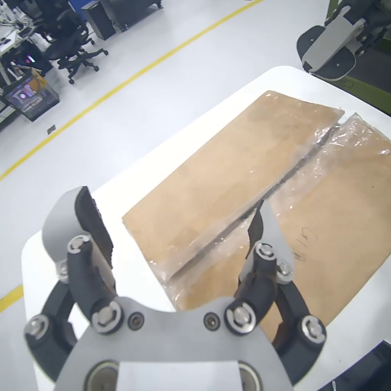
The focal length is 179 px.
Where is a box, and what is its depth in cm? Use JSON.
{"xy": [241, 173], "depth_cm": 22.9}
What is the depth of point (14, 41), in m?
1.843
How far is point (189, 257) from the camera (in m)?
0.203
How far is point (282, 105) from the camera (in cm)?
25.2
